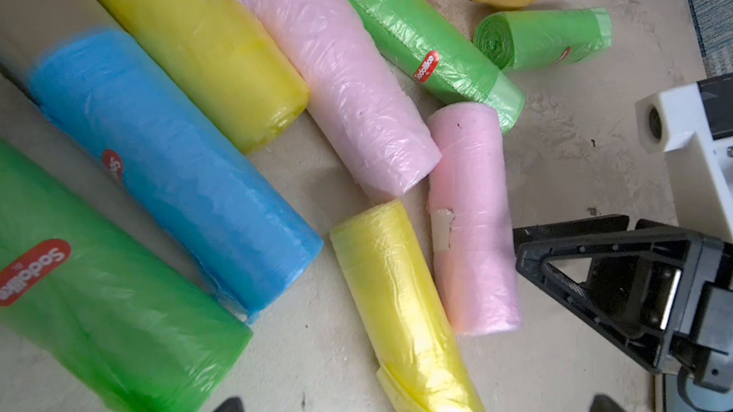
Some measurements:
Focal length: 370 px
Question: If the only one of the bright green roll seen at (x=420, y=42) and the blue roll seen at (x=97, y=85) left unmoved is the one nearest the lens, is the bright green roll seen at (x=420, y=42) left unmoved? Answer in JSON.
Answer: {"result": "no"}

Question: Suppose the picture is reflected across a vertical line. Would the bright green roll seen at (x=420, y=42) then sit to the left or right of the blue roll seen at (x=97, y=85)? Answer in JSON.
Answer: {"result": "left"}

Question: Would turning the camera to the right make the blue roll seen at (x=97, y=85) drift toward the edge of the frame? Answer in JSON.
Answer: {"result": "yes"}

